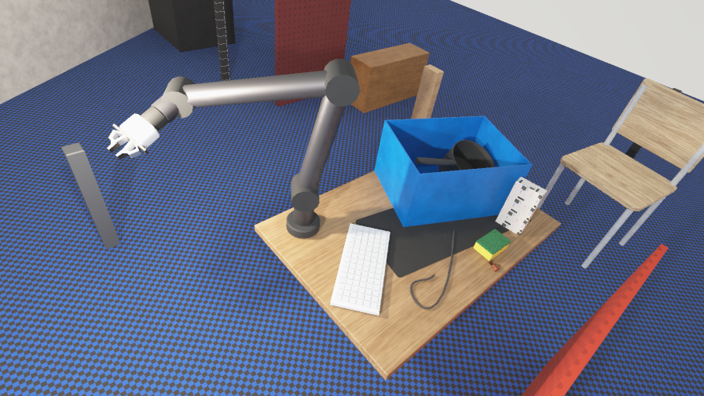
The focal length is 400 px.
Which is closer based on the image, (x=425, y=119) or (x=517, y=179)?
(x=517, y=179)

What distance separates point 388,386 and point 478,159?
0.936 metres

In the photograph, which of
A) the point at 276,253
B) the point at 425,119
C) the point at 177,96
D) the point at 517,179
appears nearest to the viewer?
the point at 177,96

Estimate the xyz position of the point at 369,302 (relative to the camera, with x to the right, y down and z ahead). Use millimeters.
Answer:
(47, 275, 1047)

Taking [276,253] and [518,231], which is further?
[518,231]

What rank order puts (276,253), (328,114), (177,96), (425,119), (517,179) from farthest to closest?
(425,119) → (517,179) → (276,253) → (177,96) → (328,114)

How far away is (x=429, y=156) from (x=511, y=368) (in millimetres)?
955

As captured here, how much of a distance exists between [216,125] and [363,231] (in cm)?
186.3

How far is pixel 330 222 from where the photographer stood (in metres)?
1.274

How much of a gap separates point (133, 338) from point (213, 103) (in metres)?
1.076

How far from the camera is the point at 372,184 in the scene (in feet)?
4.745

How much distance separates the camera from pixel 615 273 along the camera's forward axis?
2.149 meters

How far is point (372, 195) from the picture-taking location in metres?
1.400

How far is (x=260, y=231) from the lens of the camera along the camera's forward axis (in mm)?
1210

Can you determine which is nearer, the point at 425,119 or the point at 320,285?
the point at 320,285

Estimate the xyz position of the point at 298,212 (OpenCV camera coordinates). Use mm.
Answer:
(-156, 43, 1164)

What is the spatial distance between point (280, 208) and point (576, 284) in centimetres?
161.0

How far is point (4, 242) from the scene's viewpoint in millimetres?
1806

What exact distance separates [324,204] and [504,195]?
606 millimetres

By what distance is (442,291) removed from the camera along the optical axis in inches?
44.07

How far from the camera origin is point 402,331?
1015 mm

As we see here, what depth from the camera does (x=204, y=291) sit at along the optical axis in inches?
68.76

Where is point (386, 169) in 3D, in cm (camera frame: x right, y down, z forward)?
(12.0, -10.0, 139.1)
